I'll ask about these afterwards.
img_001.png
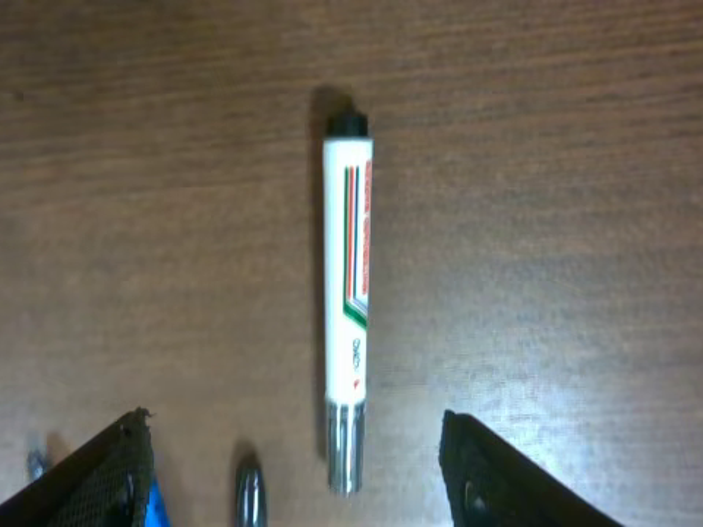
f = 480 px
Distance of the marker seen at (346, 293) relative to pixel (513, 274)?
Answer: 6.4 centimeters.
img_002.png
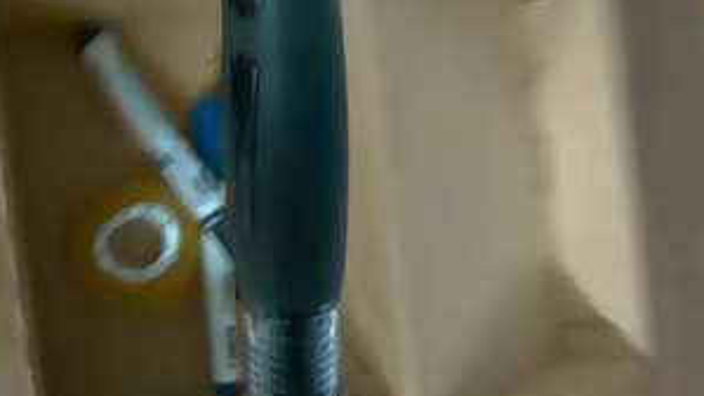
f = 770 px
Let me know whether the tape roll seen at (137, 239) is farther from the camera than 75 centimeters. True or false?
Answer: False.
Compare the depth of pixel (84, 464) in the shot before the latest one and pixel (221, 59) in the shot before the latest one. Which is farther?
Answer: Pixel (221, 59) in the shot before the latest one.
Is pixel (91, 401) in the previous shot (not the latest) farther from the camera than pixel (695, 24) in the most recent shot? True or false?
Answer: False.
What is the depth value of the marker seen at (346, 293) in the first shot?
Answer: 16.2 centimeters.
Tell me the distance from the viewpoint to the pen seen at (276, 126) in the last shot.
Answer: 7.2 centimeters.
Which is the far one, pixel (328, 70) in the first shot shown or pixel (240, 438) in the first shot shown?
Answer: Pixel (240, 438) in the first shot shown.
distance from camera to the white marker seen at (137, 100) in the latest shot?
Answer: 34.4 centimeters.
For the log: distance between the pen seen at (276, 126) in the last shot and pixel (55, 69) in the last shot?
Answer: 29.8 centimeters.
